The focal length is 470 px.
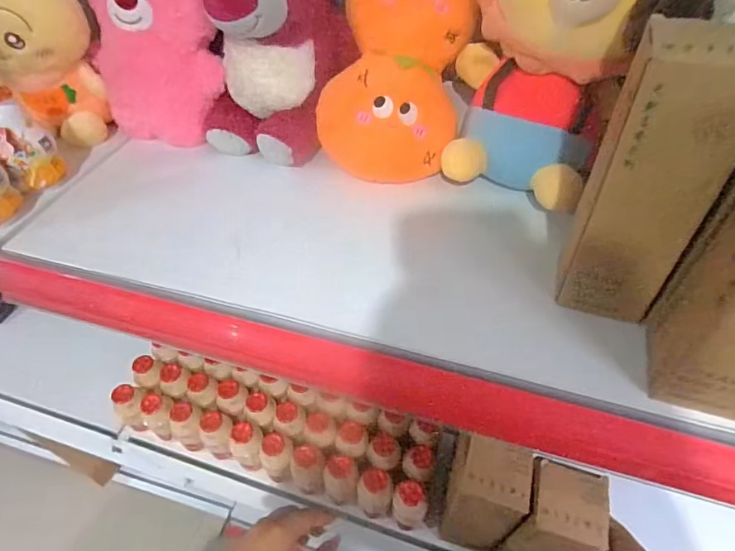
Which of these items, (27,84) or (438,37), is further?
(27,84)

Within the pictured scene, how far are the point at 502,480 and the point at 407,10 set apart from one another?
1.521ft

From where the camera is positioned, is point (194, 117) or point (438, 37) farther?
point (194, 117)

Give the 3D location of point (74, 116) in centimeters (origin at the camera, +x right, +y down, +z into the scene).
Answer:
(-35.4, -19.2, 56.4)

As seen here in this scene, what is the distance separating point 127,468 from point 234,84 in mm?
1182

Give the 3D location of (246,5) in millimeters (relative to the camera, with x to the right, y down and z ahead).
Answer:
(-112, -250, 432)

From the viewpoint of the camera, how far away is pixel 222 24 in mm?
454

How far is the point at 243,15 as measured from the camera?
438mm

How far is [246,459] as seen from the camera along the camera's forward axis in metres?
0.645

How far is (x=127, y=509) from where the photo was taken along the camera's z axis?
136.9cm

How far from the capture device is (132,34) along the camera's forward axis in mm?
499

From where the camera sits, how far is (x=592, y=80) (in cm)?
40.9

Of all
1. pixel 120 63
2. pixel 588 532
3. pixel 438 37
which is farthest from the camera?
pixel 120 63

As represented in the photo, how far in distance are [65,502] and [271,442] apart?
117.6cm

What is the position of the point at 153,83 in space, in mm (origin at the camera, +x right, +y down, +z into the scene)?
(-243, -218, 531)

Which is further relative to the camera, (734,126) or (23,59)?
(23,59)

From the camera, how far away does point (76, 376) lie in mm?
1638

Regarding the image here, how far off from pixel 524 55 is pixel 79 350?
5.715 feet

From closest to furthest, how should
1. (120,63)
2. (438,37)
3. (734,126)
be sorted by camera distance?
(734,126), (438,37), (120,63)

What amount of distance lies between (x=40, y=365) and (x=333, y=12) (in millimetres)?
1612

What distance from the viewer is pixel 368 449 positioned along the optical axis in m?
0.609

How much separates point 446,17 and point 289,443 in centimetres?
52.7

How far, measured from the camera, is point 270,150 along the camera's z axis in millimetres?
531
